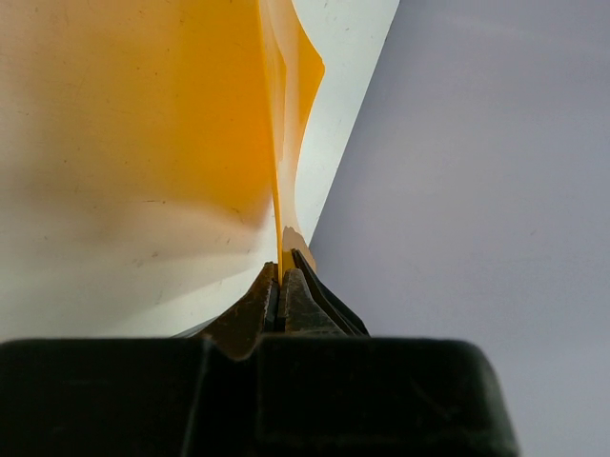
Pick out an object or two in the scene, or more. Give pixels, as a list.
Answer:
- thin orange sheet (298, 76)

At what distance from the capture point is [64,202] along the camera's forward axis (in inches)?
8.94

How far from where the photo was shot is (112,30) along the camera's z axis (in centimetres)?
20.8

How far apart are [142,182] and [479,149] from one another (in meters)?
0.483

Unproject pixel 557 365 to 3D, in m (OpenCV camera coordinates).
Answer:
(0.380, 0.195, 0.542)

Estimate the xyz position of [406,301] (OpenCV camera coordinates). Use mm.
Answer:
(184, 117, 630)

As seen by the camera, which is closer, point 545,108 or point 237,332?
point 237,332

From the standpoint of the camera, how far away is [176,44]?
0.805ft

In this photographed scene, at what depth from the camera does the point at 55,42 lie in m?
0.187

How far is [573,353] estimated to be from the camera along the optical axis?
20.93 inches

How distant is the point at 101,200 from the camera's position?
24.9cm

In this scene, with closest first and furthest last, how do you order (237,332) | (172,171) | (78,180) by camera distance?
1. (237,332)
2. (78,180)
3. (172,171)

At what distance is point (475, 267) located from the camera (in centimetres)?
57.6

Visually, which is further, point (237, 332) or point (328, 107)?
point (328, 107)

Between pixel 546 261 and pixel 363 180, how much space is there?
0.296 m

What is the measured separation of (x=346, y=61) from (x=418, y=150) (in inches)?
7.98

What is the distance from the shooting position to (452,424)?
0.029 m

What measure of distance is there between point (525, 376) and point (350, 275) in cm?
30.9
